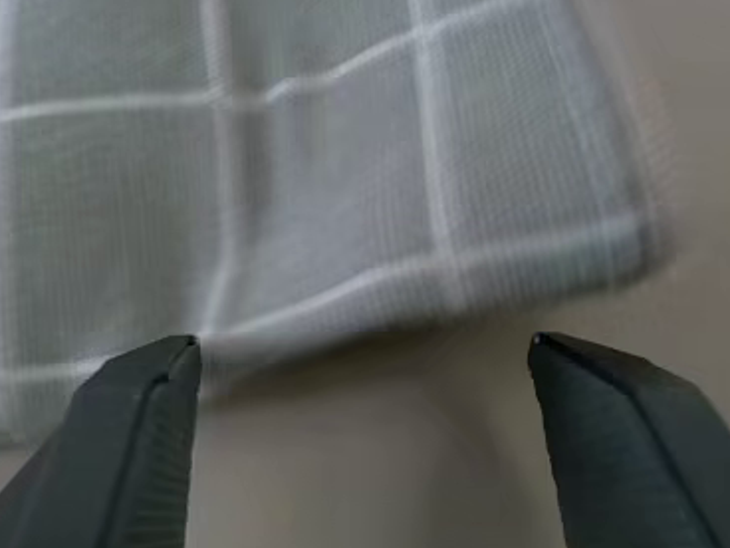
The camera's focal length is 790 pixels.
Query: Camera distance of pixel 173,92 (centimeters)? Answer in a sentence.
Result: Pixel 173,92 is at a depth of 11.6 centimeters.
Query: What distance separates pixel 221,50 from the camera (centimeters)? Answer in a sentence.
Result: From the viewpoint of this photo, pixel 221,50 is 12.0 centimeters away.
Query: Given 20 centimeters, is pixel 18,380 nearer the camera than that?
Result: Yes
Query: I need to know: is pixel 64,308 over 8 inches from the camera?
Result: No
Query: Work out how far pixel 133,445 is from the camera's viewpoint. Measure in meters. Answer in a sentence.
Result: Looking through the camera, pixel 133,445 is about 0.067 meters away.
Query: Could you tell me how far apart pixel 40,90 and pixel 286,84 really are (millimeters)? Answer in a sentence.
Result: The 3D distance between pixel 40,90 and pixel 286,84 comes to 37 millimeters.
